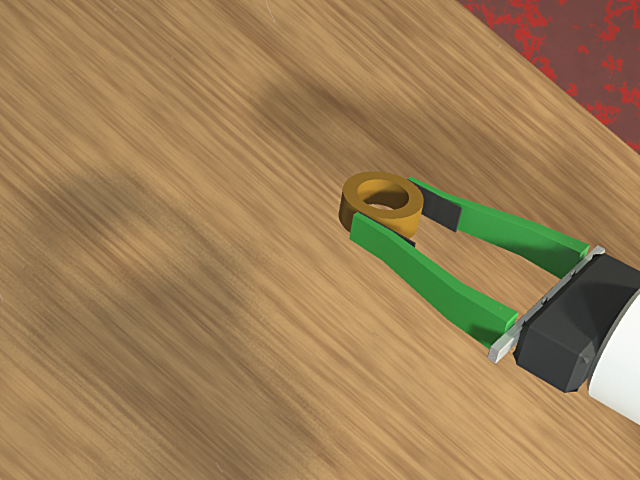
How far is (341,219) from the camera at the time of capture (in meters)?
0.643

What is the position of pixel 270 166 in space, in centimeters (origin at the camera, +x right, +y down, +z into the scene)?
(-3.9, -5.8, 83.4)

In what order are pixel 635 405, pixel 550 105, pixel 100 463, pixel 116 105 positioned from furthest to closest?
pixel 550 105 → pixel 116 105 → pixel 100 463 → pixel 635 405

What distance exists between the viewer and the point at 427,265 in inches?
23.22

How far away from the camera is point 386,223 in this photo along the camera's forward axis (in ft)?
2.046

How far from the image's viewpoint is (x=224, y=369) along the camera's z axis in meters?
0.790

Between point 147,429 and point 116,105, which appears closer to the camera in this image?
point 147,429

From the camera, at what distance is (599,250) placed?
2.076ft

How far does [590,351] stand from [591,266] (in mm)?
71

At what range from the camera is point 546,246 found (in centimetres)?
62.8

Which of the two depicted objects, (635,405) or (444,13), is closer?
(635,405)

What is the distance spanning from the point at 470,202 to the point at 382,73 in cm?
25.4

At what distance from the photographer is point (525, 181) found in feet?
2.847

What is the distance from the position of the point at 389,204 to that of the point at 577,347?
168 mm

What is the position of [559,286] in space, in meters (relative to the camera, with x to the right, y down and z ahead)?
(0.136, 0.026, 0.599)

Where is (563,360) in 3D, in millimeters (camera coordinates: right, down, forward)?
(127, 63, 548)

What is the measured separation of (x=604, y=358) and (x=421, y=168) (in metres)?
0.338

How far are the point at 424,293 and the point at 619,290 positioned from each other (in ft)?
0.355

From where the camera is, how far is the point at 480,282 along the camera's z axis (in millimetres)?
840

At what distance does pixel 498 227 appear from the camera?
0.640 m

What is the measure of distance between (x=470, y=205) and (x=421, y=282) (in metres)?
0.074

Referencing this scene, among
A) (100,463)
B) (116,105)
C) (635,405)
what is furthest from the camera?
(116,105)
